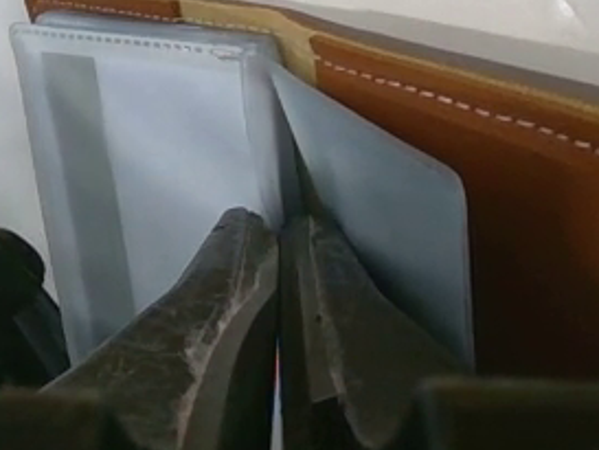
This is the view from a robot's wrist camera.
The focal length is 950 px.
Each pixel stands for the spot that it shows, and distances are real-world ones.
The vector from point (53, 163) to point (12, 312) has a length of 3.8 cm.
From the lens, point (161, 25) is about 16.1 cm away.
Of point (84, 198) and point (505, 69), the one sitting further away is point (84, 198).
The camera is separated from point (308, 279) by 11.5 cm.
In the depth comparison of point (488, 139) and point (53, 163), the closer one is point (488, 139).
